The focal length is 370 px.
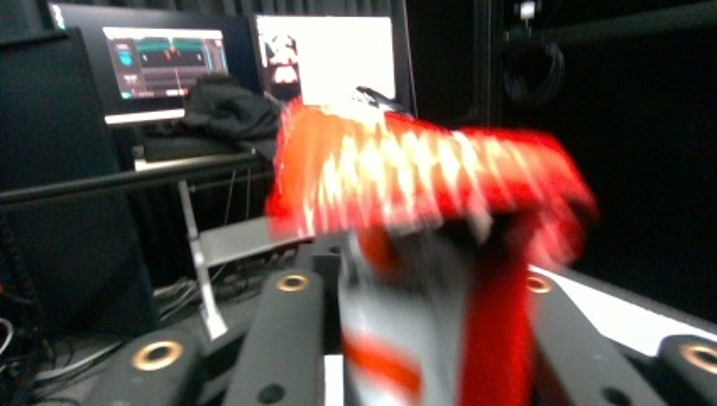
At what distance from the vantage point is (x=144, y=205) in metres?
1.592

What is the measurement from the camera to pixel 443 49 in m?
1.318

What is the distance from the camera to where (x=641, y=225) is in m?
1.072

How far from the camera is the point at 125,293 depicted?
1.212 meters

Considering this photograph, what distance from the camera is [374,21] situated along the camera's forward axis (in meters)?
1.585

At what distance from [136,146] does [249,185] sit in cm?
49.0

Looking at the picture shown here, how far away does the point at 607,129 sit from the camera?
3.586ft

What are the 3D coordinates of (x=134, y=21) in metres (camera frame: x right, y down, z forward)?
(-0.722, -0.587, 1.172)

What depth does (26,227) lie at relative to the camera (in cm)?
123.4

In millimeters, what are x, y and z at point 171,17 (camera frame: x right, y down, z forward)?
(-634, -629, 1235)

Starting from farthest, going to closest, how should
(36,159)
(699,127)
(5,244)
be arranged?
(5,244)
(36,159)
(699,127)

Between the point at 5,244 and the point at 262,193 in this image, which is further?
the point at 262,193

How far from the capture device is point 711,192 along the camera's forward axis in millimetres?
922

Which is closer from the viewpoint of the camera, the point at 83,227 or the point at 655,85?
the point at 655,85

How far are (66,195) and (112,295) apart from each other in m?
0.591

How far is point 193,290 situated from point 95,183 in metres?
1.066

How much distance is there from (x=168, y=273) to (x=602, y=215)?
1819mm
